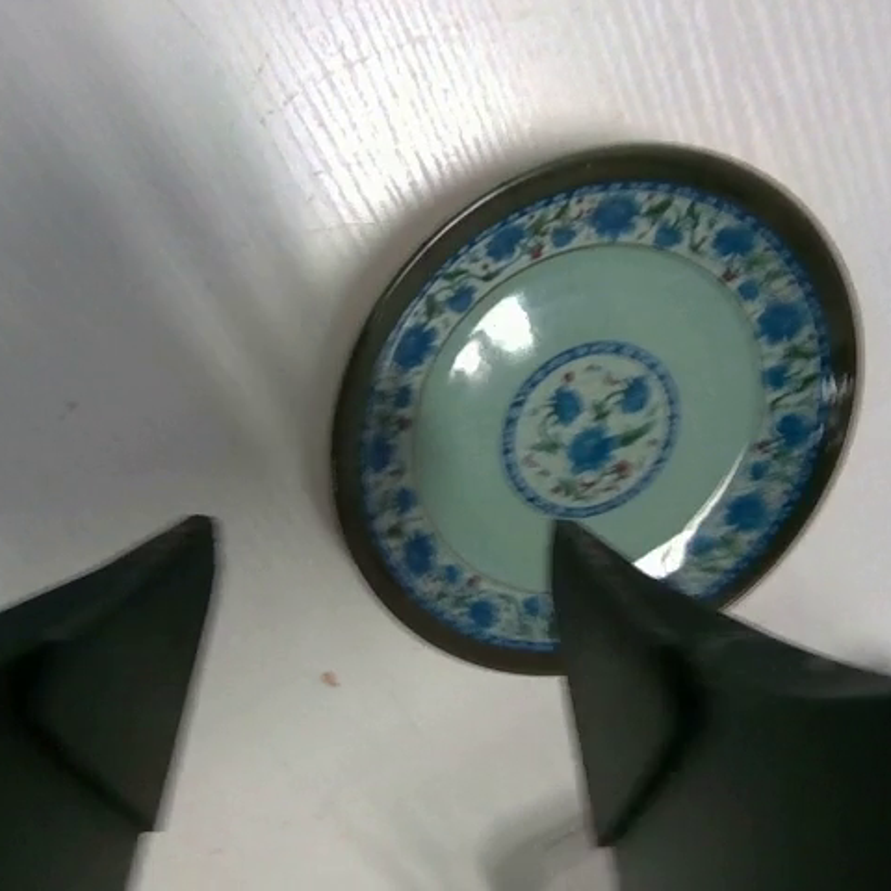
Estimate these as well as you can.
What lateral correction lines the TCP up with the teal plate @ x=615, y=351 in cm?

right by 6.2 cm

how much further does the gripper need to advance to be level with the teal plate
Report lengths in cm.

6.6 cm

